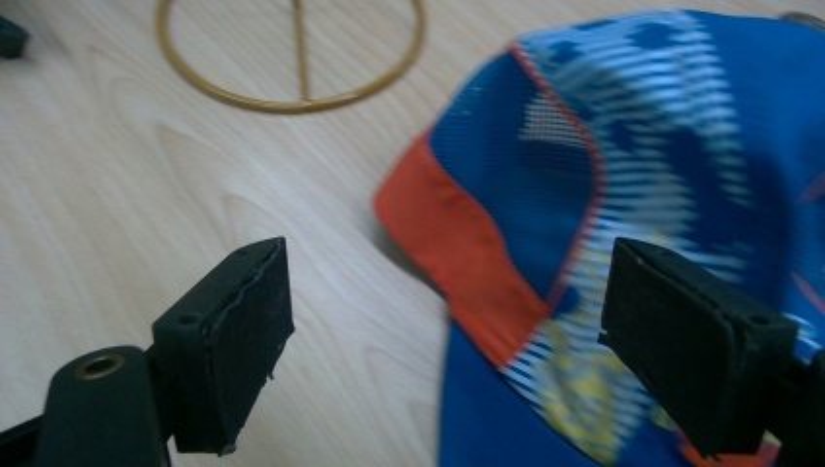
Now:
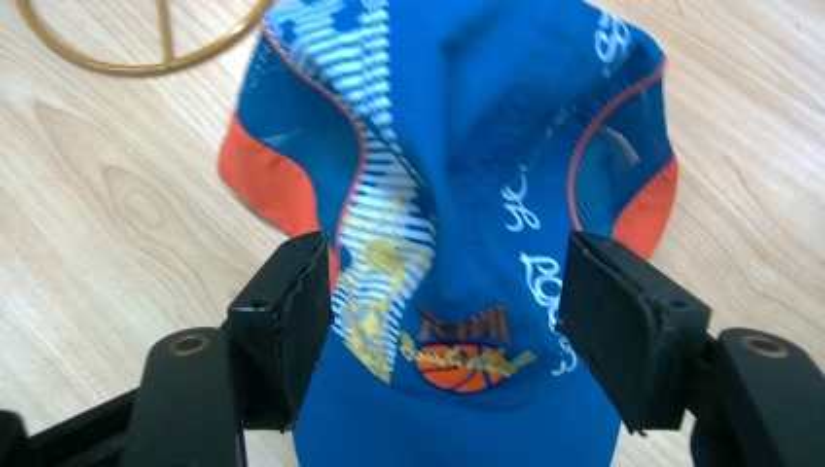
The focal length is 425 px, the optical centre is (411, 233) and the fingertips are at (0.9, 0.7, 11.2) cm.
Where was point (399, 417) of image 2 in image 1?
out of view
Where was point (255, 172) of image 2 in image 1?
[426, 208]
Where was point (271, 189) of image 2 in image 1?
[436, 231]
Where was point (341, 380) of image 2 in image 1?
[532, 462]
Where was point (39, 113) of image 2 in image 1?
[161, 136]
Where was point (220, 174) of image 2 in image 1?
[376, 210]
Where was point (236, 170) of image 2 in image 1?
[401, 205]
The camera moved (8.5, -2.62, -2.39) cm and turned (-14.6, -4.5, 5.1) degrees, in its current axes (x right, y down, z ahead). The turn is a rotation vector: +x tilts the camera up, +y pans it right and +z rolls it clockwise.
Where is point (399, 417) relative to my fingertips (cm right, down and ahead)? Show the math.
In image 1: out of view, so can't triangulate
Depth by eye ≈ 17.2 cm
Right of the camera = (x − centre x) × depth ÷ focal length = (399 − 411) × 17.2 ÷ 425 = -0.5 cm
Down from the camera = (y − centre y) × depth ÷ focal length = (417 − 233) × 17.2 ÷ 425 = 7.4 cm
Offset = (right, down, depth) − fingertips = (-0.5, 7.4, 17.2) − (0.9, 0.7, 11.2) = (-1.4, 6.7, 6.0) cm
If I closed now, would that point be between the fingertips? no
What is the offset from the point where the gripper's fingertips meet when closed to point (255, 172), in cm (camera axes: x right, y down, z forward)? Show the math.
In image 1: (426, 208)
Lens distortion: small
Corrected for the turn = (426, 208) rotated by (14.6, 4.5, -5.1) degrees = (454, 92)
Parallax in x = 454 − 255 = 199 px
Pixels from centre = 454 − 411 = 43 px
Depth = (focal length × move right − pixels from centre × move ahead) ÷ parallax = (425 × 8.5 − 43 × (-2.39)) ÷ 199 = (3612.5 − (-102.77)) ÷ 199 = 3715.27 ÷ 199 = 18.7 cm
Right of the camera = (x − centre x) × depth ÷ focal length = (255 − 411) × 18.7 ÷ 425 = -6.9 cm
Down from the camera = (y − centre y) × depth ÷ focal length = (172 − 233) × 18.7 ÷ 425 = -2.7 cm
Offset = (right, down, depth) − fingertips = (-6.9, -2.7, 18.7) − (0.9, 0.7, 11.2) = (-7.8, -3.4, 7.5) cm
If I closed now, would that point be between the fingertips? no
